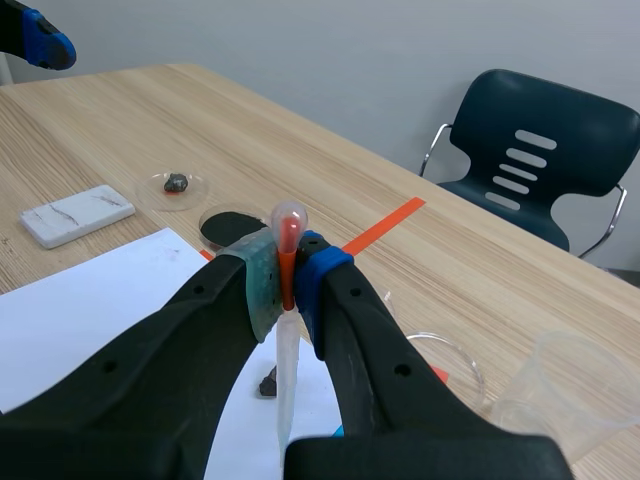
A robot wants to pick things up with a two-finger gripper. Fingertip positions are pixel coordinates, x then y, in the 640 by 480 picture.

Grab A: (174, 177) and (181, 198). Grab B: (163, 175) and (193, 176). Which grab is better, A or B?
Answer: A

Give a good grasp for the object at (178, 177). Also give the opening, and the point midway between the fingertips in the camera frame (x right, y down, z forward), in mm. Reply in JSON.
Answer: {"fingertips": [[151, 189], [200, 184]], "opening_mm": 64, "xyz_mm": [-202, -69, 526]}

